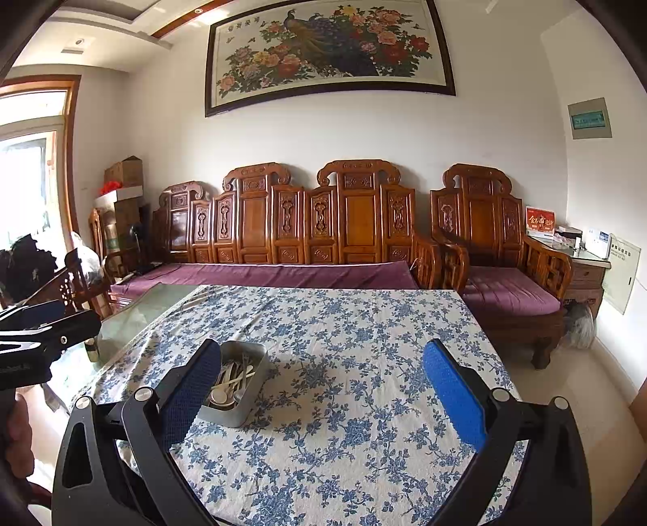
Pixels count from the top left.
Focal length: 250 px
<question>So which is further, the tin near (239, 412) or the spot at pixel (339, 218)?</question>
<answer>The spot at pixel (339, 218) is farther.</answer>
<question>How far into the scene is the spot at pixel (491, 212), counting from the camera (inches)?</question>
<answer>The spot at pixel (491, 212) sits about 51.6 in away.</answer>
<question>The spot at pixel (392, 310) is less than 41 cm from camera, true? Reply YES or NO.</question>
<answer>NO</answer>
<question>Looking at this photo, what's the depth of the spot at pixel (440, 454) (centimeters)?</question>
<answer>Maybe 29.7 cm.</answer>
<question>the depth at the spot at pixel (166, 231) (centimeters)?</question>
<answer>179.7 cm or so.</answer>
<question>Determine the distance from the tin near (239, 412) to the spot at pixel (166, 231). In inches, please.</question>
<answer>roughly 76.3 in</answer>
